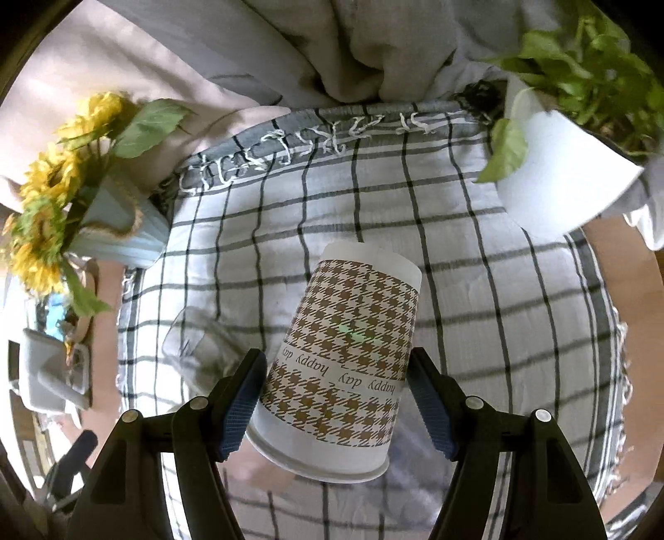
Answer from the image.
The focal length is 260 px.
[INFO] 3D distance between the checked cloth at pixel (x=477, y=290) and the brown houndstooth paper cup at pixel (x=344, y=357) (cm): 18.2
[INFO] the brown houndstooth paper cup at pixel (x=344, y=357) grasp width (cm): 5.2
[INFO] farther from lens, the checked cloth at pixel (x=477, y=290) or the brown houndstooth paper cup at pixel (x=344, y=357): checked cloth
